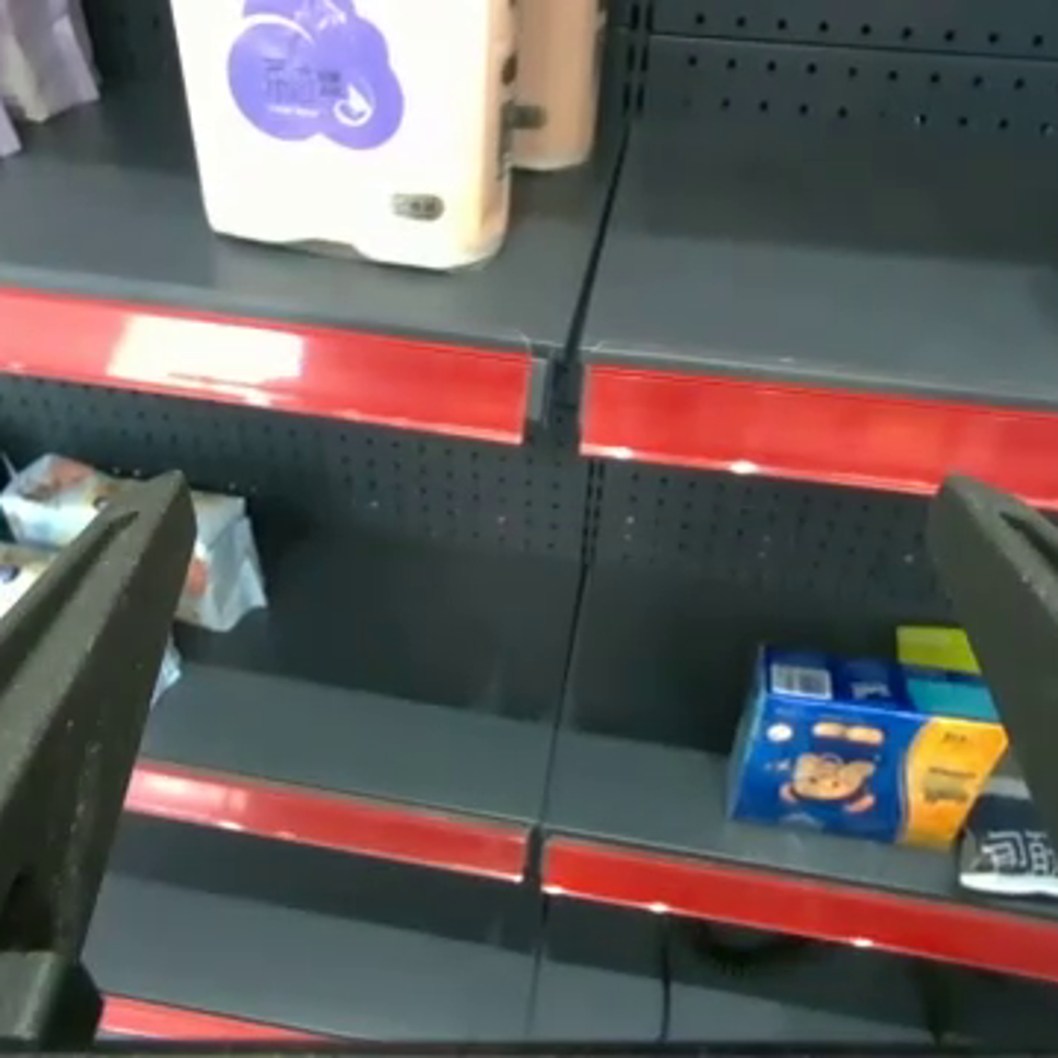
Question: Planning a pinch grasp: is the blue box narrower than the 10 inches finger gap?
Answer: yes

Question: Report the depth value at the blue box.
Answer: 24.4 inches

